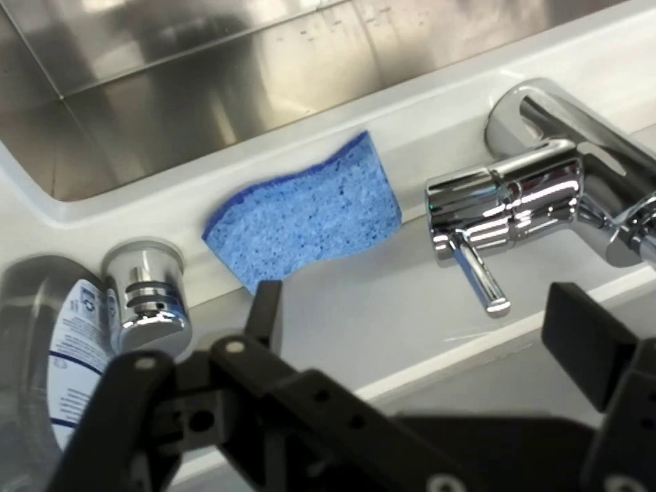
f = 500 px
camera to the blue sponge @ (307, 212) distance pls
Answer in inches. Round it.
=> 11 in
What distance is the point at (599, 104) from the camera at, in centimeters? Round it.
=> 33 cm
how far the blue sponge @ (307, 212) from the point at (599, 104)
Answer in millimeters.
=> 206 mm
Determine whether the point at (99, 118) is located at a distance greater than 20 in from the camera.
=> No
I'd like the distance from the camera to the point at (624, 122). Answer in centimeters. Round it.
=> 35 cm
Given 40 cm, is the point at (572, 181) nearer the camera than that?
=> Yes
